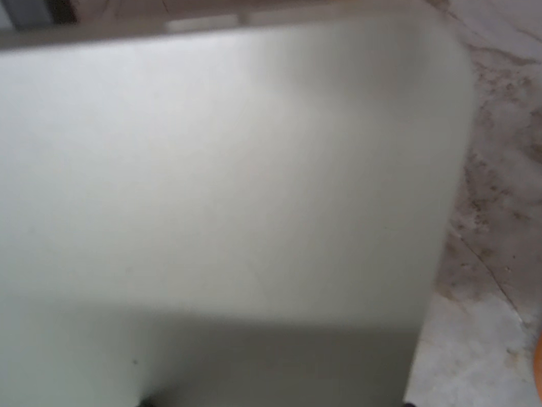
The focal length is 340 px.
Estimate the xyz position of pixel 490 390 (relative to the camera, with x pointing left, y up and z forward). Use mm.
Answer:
(-109, -86, 164)

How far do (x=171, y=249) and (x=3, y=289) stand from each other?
0.147 feet

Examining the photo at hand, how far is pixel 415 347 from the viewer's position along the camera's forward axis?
0.220 feet

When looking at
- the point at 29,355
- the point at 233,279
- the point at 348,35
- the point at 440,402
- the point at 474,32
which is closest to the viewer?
the point at 348,35

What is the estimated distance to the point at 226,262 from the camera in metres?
0.063

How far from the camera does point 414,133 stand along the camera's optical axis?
0.049 metres

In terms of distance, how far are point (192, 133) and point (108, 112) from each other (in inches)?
0.51

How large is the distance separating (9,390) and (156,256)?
8.0 centimetres

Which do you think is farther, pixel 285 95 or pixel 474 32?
pixel 474 32

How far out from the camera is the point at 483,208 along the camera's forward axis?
177 mm

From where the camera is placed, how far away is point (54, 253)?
6.9cm

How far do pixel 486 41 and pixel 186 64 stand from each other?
7.87 inches

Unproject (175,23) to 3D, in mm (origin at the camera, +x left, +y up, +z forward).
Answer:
(13, 23, 49)

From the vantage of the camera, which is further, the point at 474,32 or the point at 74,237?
the point at 474,32

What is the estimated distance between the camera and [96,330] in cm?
7.9

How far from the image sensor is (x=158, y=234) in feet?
0.204

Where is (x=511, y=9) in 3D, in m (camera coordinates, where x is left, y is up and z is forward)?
(-0.129, 0.096, 0.189)

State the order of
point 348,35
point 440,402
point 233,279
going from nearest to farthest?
point 348,35, point 233,279, point 440,402

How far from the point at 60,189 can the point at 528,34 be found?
0.746ft

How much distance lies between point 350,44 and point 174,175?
0.103 feet

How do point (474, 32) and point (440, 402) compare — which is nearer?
point (440, 402)

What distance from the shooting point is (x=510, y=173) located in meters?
0.177

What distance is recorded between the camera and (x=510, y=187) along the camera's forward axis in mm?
176
